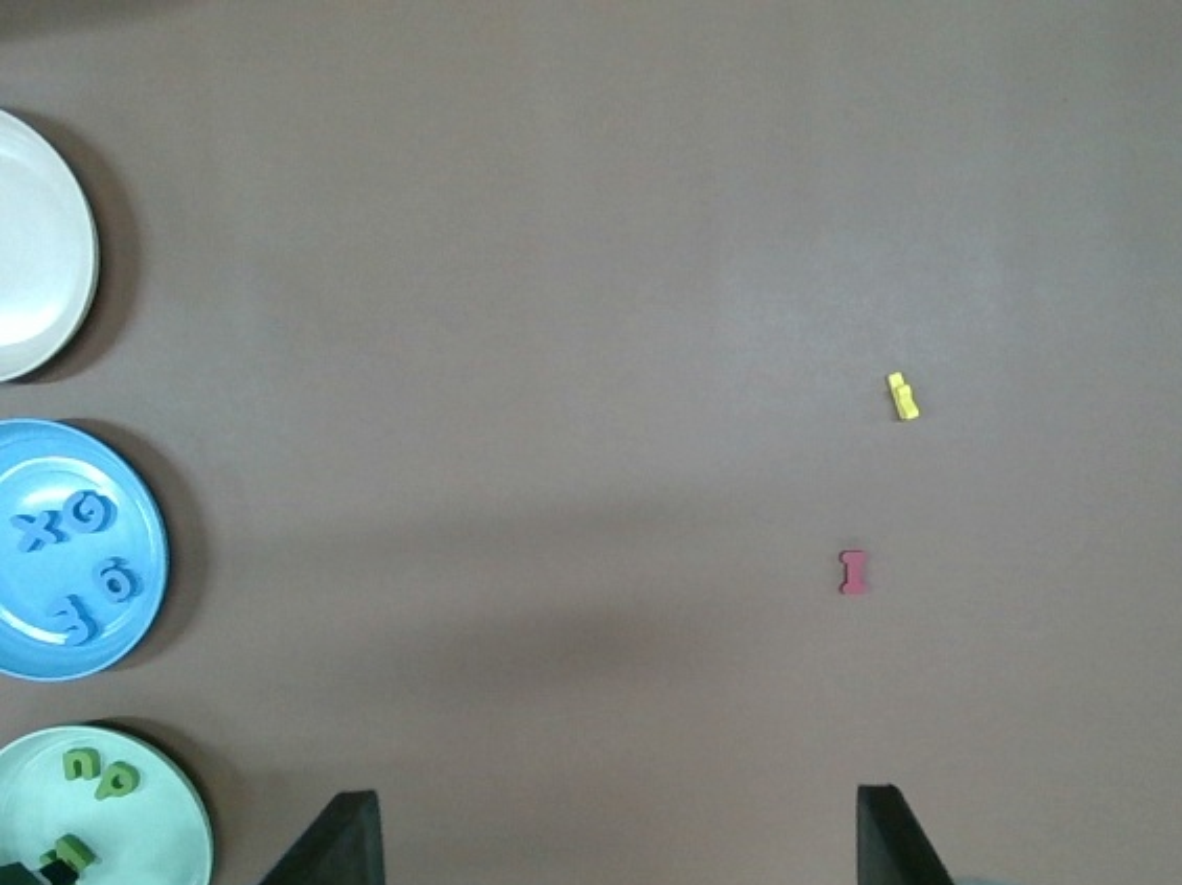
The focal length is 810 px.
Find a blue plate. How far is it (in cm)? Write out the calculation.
Position in the image: (80, 522)
Edge pixels: (83, 434), (83, 676)
Size in the image = 676 - 434 = 242 px
True size ~ 18.6 cm
Depth = focal length * true size / size in the image = 810 * 18.6 / 242 = 62.3 cm
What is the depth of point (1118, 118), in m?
0.547
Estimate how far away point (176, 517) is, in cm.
61.6
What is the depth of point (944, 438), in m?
0.581
